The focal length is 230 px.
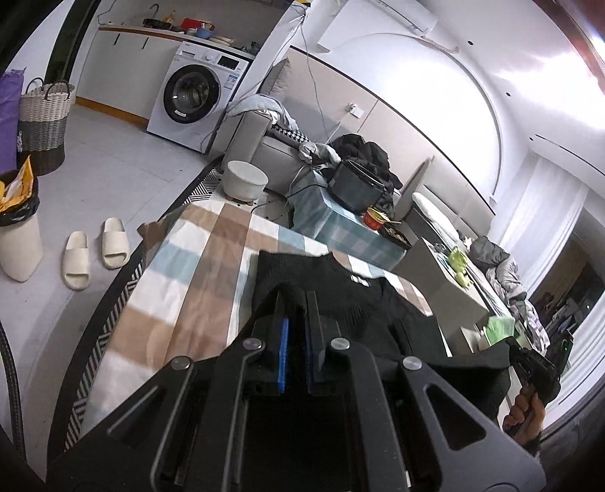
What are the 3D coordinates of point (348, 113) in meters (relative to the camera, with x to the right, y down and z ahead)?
(0.593, -1.447, 2.384)

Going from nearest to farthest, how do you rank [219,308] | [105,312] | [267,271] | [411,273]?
1. [219,308]
2. [267,271]
3. [105,312]
4. [411,273]

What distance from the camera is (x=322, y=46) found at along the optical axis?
1938 millimetres

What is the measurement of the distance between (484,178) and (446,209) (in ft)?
3.496

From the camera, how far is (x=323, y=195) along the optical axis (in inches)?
53.91

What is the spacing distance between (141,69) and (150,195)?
1.588 meters

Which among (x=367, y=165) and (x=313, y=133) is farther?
(x=313, y=133)

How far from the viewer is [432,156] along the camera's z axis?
264.2cm

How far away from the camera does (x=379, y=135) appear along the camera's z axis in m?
2.527

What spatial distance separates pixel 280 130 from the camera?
1.866 metres

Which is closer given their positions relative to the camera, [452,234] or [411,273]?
[411,273]

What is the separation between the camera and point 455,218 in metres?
2.939

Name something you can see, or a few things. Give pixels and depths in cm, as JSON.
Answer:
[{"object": "checked blanket", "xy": [204, 273], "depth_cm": 36.4}, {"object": "washing machine", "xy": [197, 95], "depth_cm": 168.7}, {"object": "white stool", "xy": [244, 180], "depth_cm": 150.3}]

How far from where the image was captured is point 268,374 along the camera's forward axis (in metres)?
0.064

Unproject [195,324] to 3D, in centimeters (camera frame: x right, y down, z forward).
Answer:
(-13.9, 11.8, 28.5)

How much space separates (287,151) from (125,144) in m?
1.423

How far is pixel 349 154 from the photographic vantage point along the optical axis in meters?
2.162
